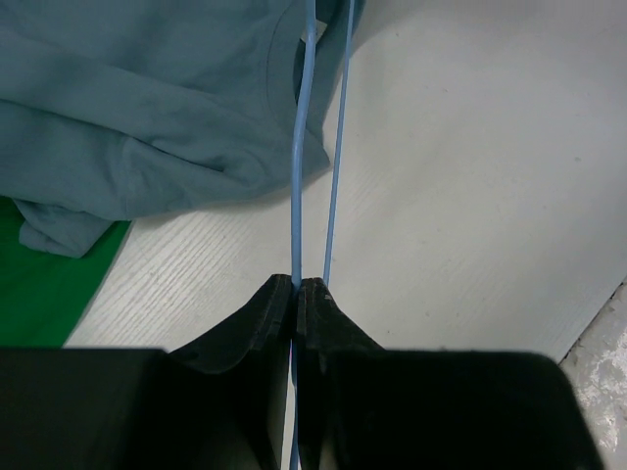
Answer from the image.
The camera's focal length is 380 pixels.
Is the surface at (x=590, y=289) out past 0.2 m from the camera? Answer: Yes.
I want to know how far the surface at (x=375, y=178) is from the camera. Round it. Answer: 0.33 m.
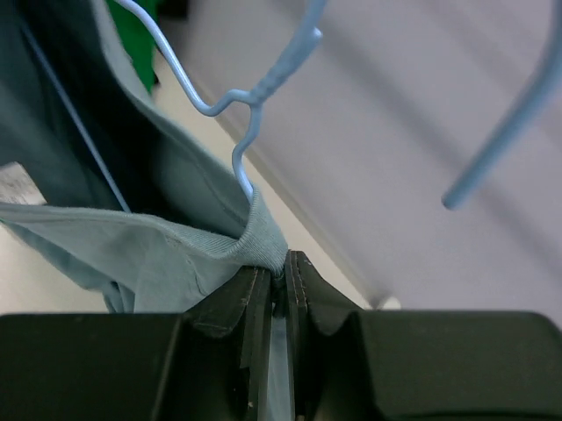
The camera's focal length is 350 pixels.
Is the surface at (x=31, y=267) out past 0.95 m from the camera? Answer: No.
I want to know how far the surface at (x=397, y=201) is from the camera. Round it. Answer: 0.53 m.
